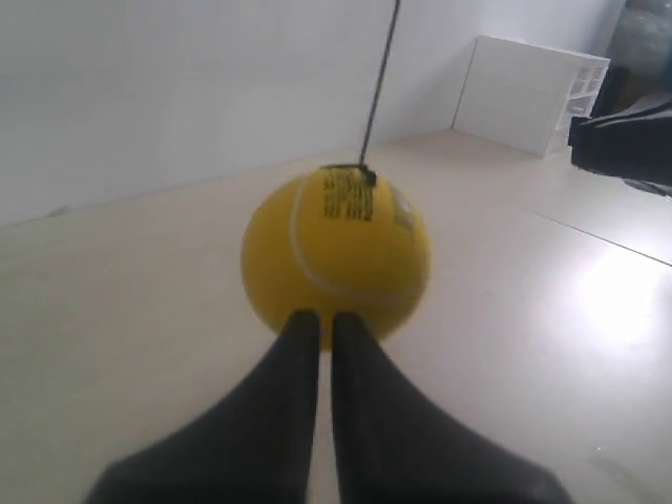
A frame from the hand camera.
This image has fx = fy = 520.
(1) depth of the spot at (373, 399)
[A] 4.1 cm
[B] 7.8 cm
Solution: [B]
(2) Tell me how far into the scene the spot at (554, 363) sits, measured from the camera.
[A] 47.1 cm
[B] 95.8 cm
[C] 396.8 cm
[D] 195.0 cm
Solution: [A]
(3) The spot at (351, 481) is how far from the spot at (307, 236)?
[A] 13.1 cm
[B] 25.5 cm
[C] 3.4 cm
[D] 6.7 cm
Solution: [D]
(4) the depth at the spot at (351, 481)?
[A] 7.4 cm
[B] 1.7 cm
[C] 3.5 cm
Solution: [A]
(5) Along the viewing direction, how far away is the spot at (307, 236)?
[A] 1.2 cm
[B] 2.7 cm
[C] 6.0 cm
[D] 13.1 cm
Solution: [D]
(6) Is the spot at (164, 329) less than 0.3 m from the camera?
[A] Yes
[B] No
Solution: [B]
